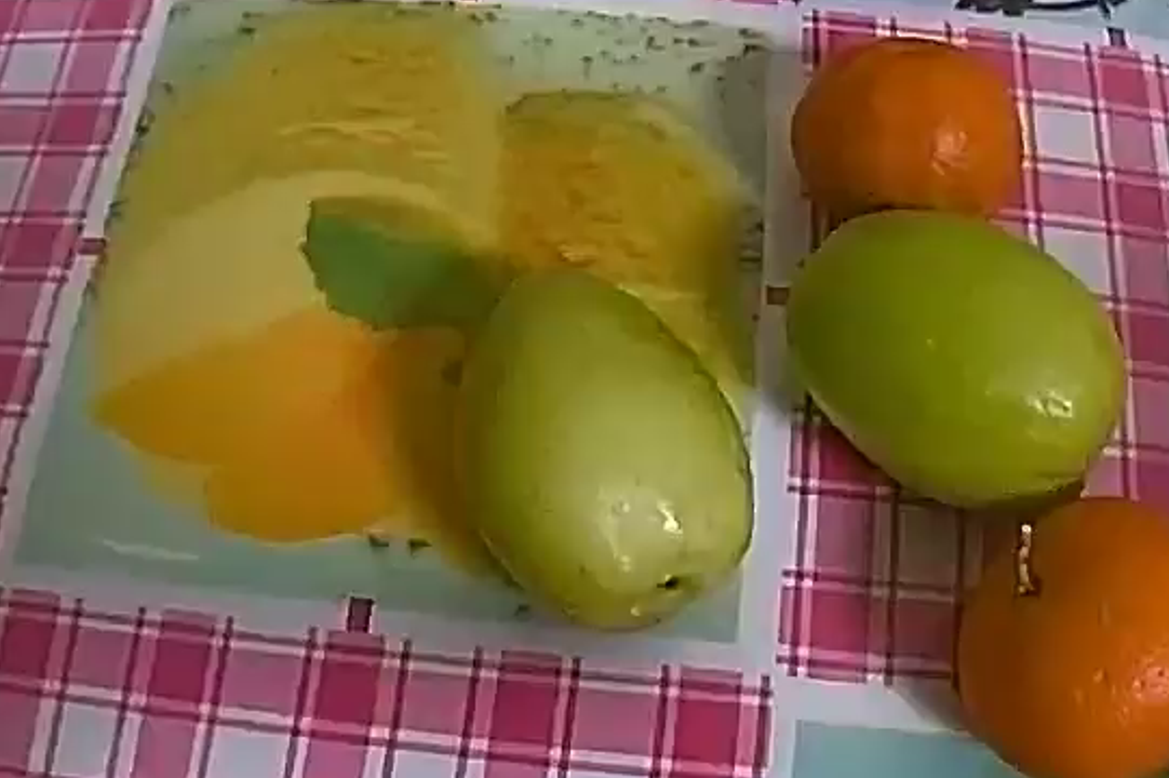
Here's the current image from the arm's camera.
If this photo were printed on clear film and viewed from the back, would the orange at (1094, 636) be on the left or right of the green apple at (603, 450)? left
If the camera were pointing due south, would the orange at (1094, 636) be west or east of the green apple? west
